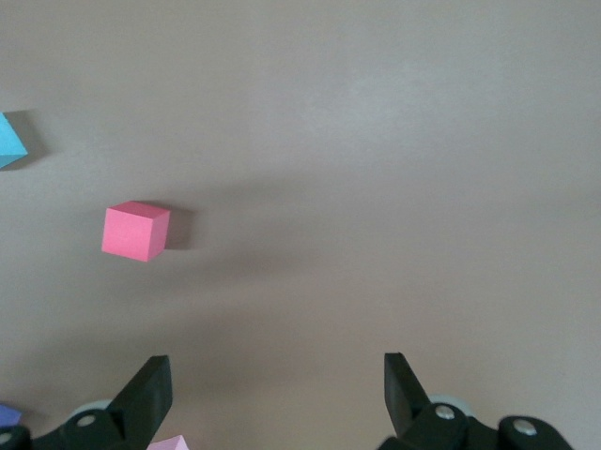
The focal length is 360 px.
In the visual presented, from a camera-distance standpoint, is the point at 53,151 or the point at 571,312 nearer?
the point at 53,151

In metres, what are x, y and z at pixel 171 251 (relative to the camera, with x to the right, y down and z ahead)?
(-0.192, 0.037, 0.529)

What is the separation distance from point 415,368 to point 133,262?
0.459 m

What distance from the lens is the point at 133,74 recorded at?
18.81 inches

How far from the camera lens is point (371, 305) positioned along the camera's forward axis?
54.3 centimetres

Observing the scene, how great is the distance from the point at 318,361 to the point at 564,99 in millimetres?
504

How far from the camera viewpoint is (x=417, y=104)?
0.481 meters

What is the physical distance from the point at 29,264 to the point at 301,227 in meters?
0.410

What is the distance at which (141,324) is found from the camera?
554 mm

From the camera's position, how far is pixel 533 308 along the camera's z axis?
1.773 feet

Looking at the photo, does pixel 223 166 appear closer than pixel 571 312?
Yes

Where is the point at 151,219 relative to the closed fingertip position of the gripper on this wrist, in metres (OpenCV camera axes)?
(-0.181, -0.068, 0.297)

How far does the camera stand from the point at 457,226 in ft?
1.690

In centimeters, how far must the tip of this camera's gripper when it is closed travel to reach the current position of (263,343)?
41.6

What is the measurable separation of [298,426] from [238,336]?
0.608 feet

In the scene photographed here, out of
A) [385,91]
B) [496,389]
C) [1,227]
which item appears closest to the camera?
[385,91]

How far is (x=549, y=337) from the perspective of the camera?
550mm

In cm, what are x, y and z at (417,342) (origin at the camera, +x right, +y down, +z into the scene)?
(17.6, 17.8, 55.5)

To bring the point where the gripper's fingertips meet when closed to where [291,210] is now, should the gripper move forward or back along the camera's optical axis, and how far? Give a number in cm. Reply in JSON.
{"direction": "forward", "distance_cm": 35.0}

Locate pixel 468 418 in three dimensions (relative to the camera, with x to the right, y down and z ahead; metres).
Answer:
(0.047, 0.054, 0.102)

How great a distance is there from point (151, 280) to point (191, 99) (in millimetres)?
268

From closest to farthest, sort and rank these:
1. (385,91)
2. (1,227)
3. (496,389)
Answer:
(385,91) → (1,227) → (496,389)

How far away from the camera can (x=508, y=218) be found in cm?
51.2

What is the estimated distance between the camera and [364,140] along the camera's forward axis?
0.492 m

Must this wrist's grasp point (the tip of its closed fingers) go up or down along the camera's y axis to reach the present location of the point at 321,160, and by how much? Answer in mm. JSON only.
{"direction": "up", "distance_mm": 150}

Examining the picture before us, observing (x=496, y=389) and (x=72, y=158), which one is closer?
(x=72, y=158)

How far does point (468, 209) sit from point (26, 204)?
63.0 centimetres
